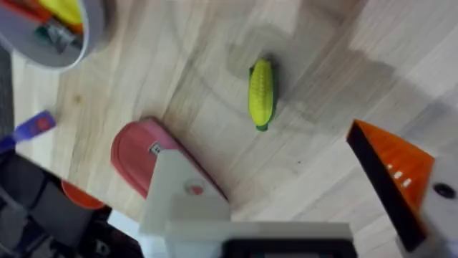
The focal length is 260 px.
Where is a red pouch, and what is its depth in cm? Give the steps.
Pixel: (136, 150)
Endpoints: (120, 175), (168, 132)
Apparent size = sqrt((168 - 120)**2 + (175 - 132)**2) = 64 px
Physical size ~ 9.5 cm
Depth = focal length * physical size / apparent size = 260 * 9.5 / 64 = 38.6 cm
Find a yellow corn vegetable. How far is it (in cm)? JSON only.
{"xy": [260, 93], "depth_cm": 31.2}
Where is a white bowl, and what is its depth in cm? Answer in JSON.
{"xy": [49, 29], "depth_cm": 37.8}
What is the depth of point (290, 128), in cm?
36.0
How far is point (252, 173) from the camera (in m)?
0.411
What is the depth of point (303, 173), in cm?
38.3
